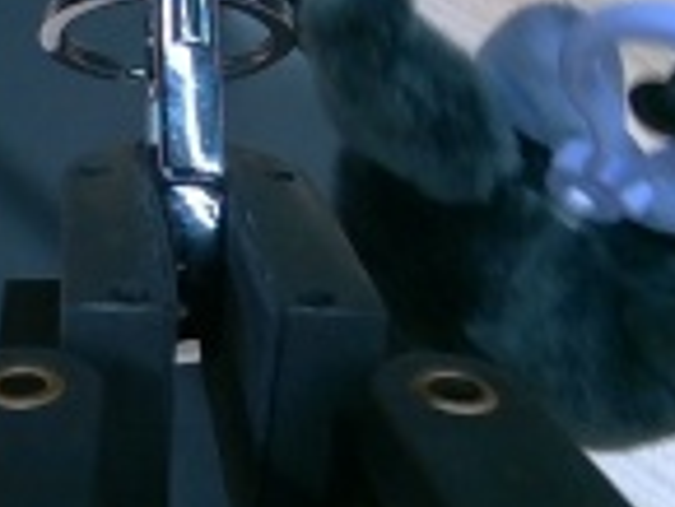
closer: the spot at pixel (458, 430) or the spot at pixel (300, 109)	the spot at pixel (458, 430)
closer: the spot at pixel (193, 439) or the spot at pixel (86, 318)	the spot at pixel (86, 318)
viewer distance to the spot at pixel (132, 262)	81 mm
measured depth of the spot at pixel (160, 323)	76 mm
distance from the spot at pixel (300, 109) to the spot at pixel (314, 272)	223 mm
